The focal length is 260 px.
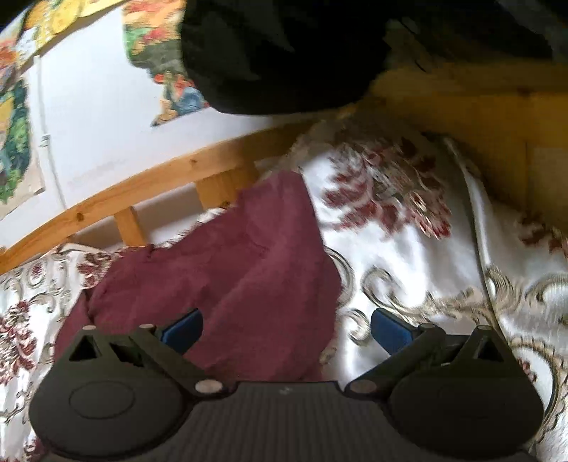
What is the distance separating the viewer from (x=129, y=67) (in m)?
0.40

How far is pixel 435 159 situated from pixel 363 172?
100 millimetres

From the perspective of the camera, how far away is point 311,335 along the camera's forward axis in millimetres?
204

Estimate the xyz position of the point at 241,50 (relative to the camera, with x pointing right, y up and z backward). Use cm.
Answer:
(-4.4, 19.1, -20.1)

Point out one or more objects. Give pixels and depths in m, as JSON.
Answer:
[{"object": "maroon cloth", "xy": [248, 269], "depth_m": 0.269}]

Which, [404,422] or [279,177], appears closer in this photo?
[404,422]

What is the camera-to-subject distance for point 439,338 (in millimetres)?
77

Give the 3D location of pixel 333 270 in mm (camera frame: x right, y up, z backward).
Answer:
(39, -19, -224)

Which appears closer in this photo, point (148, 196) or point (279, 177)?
point (279, 177)

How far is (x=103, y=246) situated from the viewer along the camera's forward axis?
18.85 inches

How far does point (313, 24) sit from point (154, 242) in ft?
1.57

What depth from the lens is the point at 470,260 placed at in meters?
0.19

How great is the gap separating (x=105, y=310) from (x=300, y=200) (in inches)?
11.67

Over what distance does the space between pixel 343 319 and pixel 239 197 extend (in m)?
0.27

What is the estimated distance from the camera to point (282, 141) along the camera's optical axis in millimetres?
460

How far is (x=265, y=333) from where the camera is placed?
223 mm

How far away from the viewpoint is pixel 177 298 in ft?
0.91

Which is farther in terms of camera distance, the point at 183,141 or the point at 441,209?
the point at 183,141
